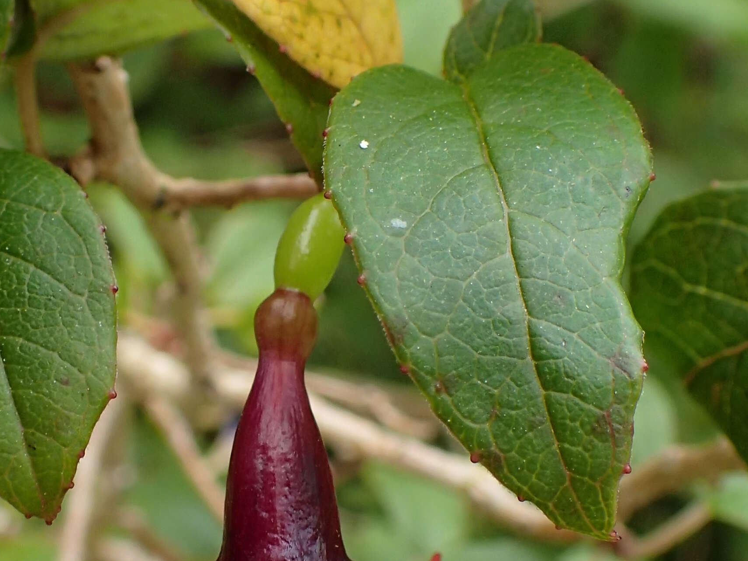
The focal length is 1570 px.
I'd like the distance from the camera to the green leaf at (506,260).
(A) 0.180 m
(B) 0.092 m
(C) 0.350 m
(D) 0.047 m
B
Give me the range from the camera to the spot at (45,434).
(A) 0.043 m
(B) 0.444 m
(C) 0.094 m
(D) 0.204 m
C
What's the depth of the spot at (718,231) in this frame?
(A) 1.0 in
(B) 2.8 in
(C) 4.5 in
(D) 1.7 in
C
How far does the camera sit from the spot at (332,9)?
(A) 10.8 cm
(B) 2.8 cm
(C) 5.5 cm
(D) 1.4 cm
A
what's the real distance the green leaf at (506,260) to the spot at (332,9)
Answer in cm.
2.7 cm
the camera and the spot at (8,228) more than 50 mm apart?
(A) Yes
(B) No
A
